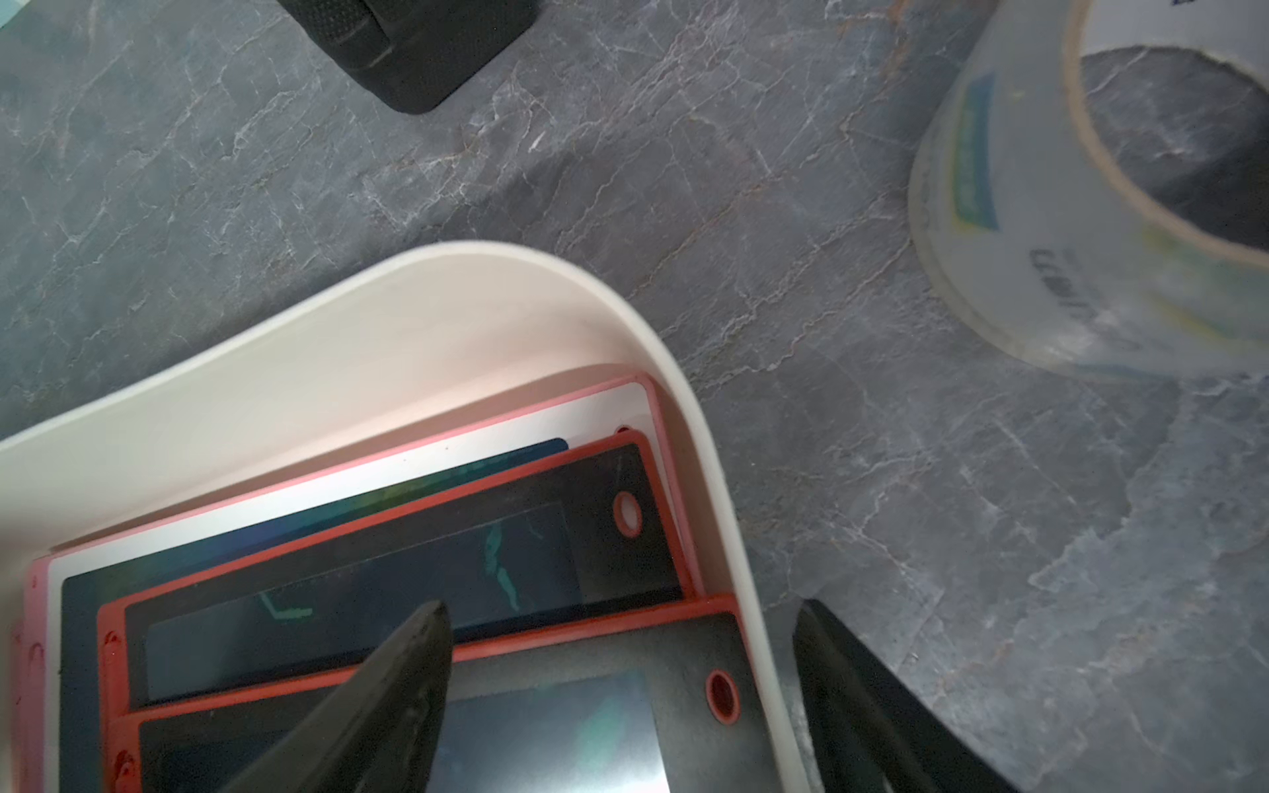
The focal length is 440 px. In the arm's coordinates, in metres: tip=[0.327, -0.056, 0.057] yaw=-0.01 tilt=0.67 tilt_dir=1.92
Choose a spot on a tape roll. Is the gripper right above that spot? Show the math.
Tape roll: pixel (1094, 285)
Going straight down, the gripper lands at: (647, 612)
Error right in the picture ≈ 0.093 m
Error up in the picture ≈ 0.068 m
Picture right, in the arm's axes = (cos(yaw), sin(yaw)) = (cos(-0.01), sin(-0.01)) = (1.000, -0.010)
Picture up, in the arm's axes = (-sin(yaw), cos(yaw)) = (0.010, 1.000)
Move = error right · picture right + error up · picture up = 0.093 · (1.000, -0.010) + 0.068 · (0.010, 1.000) = (0.094, 0.067) m
Goal = tip + move = (0.327, -0.056) + (0.094, 0.067) = (0.421, 0.011) m
Distance to move = √(0.094² + 0.067²) = 0.115 m
Lined up (within 0.02 m)? 0.115 ≥ 0.02, so no
